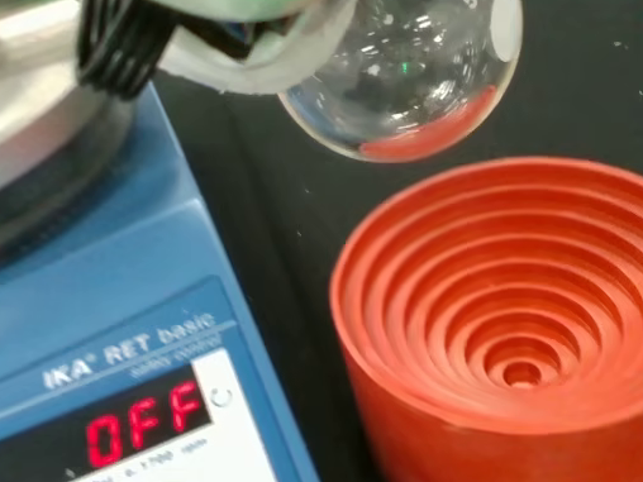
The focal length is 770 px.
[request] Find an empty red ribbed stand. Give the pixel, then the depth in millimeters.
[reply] (525,339), 224 mm
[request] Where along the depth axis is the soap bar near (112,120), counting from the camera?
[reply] The camera can't see the soap bar from here.
